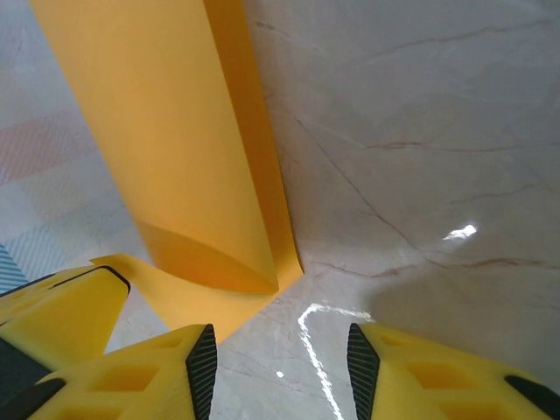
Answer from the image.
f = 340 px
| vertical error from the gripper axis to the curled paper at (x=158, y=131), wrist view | up 0.048 m |
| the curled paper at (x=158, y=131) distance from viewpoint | 0.104 m |
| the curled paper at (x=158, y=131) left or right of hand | left |
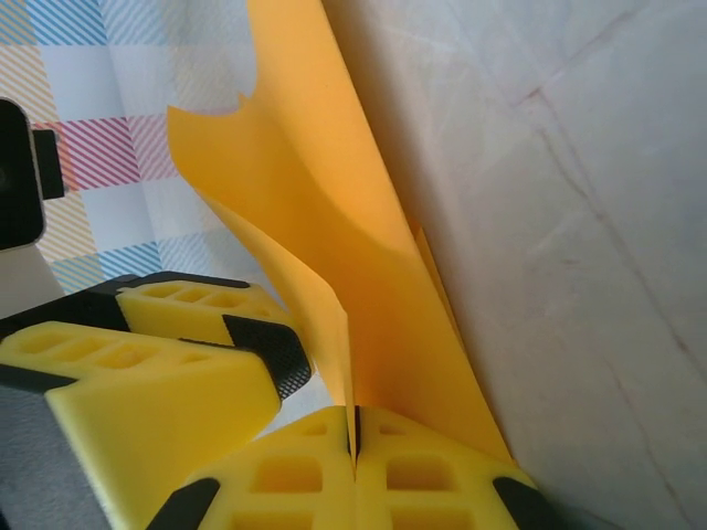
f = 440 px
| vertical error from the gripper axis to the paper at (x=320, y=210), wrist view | up 0.042 m |
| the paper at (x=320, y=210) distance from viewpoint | 0.095 m |
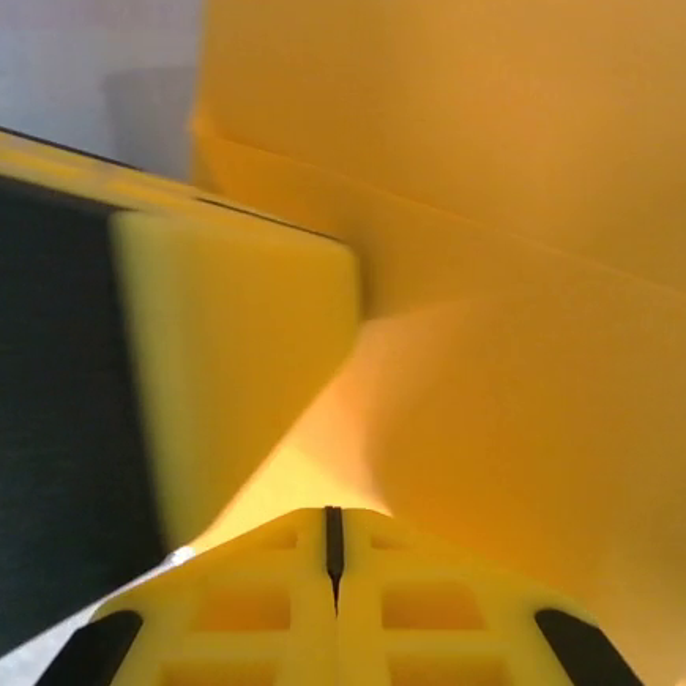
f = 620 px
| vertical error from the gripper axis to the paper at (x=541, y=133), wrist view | up 0.060 m |
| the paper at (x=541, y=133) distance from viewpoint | 0.069 m |
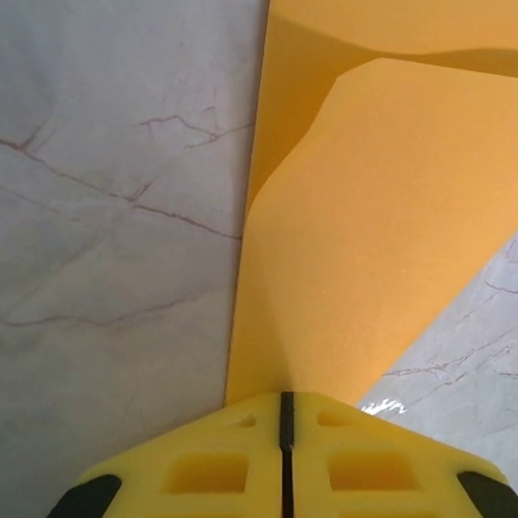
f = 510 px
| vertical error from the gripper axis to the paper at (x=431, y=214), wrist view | up 0.032 m |
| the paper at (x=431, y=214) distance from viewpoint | 0.098 m |
